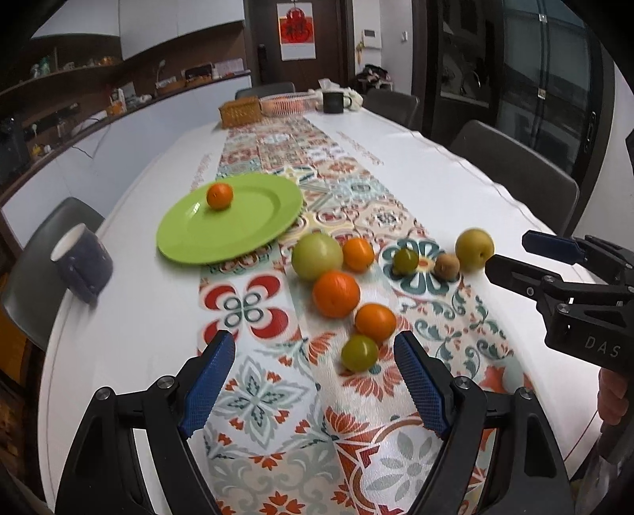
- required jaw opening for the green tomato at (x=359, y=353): 2.9 centimeters
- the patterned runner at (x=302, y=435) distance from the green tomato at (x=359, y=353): 7.6 centimeters
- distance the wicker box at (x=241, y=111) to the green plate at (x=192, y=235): 71.5 centimeters
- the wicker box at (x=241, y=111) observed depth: 75.3 centimeters
